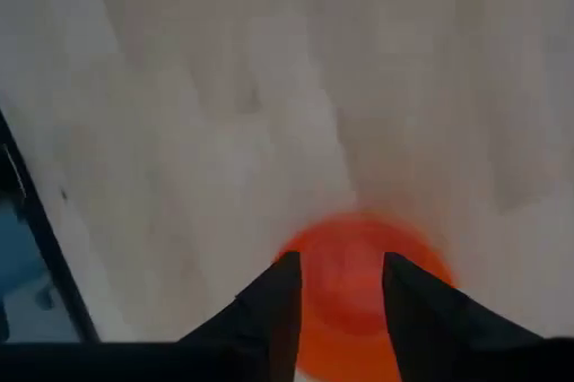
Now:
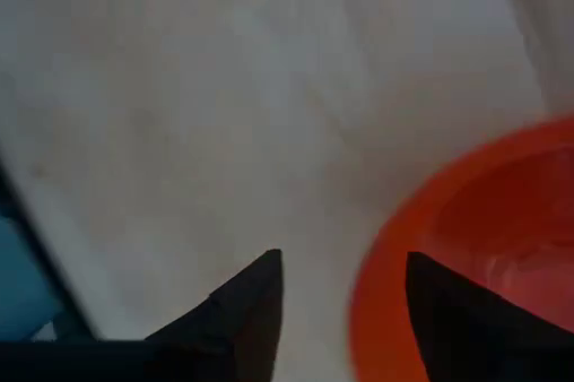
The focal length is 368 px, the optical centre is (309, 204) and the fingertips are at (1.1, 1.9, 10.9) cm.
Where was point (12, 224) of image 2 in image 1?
[35, 229]
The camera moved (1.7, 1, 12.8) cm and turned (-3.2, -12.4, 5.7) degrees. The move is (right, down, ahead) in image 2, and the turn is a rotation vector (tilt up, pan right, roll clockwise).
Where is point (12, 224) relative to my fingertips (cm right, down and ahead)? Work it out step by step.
In image 1: (35, 229)
Lens distortion: small
With the camera's turn undone = (35, 229) rotated by (3.2, 12.4, -5.7) degrees = (146, 227)
Parallax in x = 146 − 12 = 134 px
Pixels from centre = 146 − 309 = -163 px
Depth = (focal length × move right − pixels from centre × move ahead) / parallax = (368 × 1.7 − (-163) × 12.8) / 134 = (625.6 − (-2086.4)) / 134 = 2712 / 134 = 20.2 cm
Right of the camera ≈ -16.5 cm
Down from the camera ≈ 1.1 cm
Offset = (right, down, depth) − fingertips = (-16.5, 1.1, 20.2) − (1.1, 1.9, 10.9) = (-17.6, -0.8, 9.3) cm
Would closing now pinch that exact spot? no
